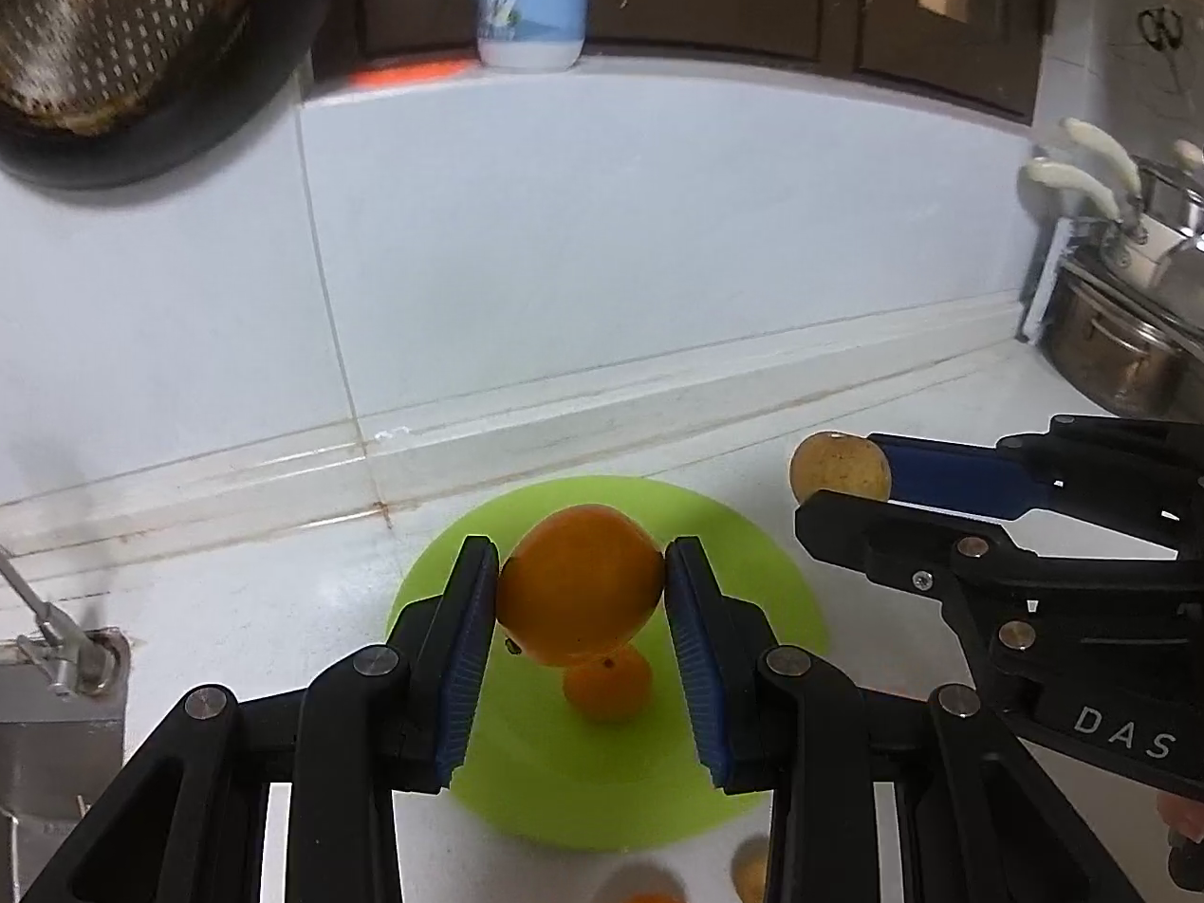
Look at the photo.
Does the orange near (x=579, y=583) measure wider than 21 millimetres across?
Yes.
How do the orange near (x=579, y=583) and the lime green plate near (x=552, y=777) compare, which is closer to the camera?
The orange.
